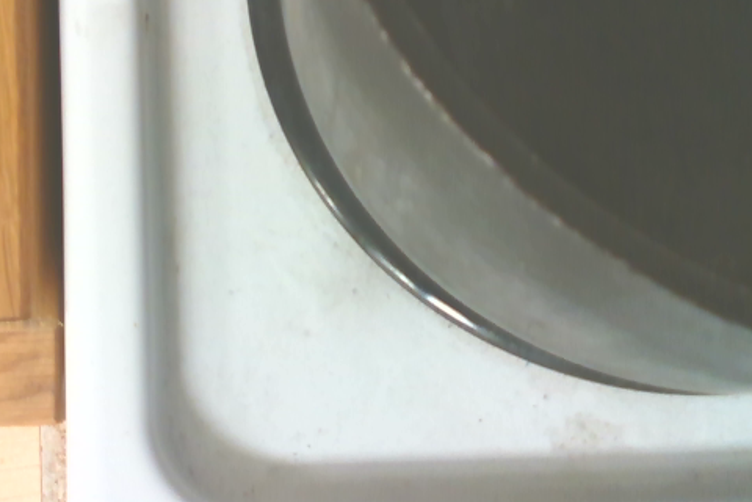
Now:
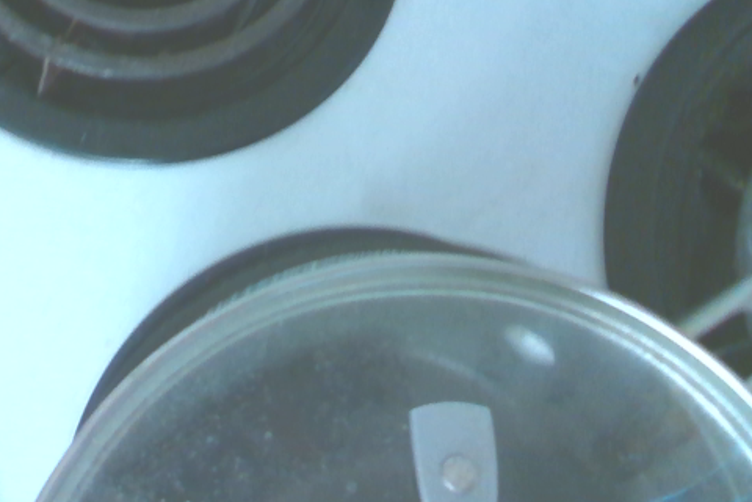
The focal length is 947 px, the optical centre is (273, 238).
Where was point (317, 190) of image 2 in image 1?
out of view
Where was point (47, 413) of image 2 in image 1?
out of view
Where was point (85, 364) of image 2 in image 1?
out of view
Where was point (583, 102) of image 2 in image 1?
out of view
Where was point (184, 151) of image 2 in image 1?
out of view
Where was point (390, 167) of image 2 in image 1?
out of view
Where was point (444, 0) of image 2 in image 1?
out of view
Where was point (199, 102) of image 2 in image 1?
out of view
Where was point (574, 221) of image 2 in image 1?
out of view
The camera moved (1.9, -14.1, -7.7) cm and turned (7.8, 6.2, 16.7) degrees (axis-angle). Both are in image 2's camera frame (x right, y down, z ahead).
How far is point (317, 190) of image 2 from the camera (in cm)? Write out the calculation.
In image 1: out of view, so can't triangulate
Depth ≈ 32.7 cm
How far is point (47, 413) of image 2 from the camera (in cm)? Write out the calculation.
In image 1: out of view, so can't triangulate
Depth ≈ 30.6 cm
